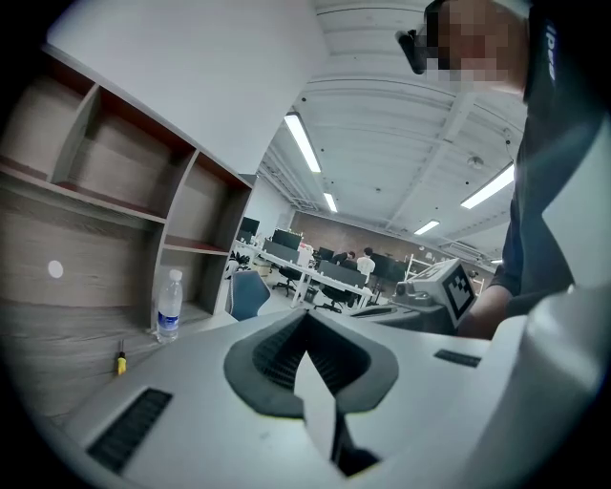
Which is closer: point <379, 209>, point <356, 173>?
point <356, 173>
Would you say point <313, 115> or point <242, 192> is farther from the camera?
point <313, 115>
Where along the depth axis is point <332, 220>, counting from the camera? [m]
about 4.5 m
Estimate the camera's range to point <313, 141>. [m]
about 2.1 m
i need the depth for point <318, 171>
[m]
about 2.3 m
Compute the norm of the vector from point <332, 220> to point <313, 141>. [m]
about 2.7 m
Please estimate how far point <313, 115> lies from point <356, 173>. [m]
about 1.4 m
distance point <318, 171> and point <379, 209>
[m]
about 2.4 m
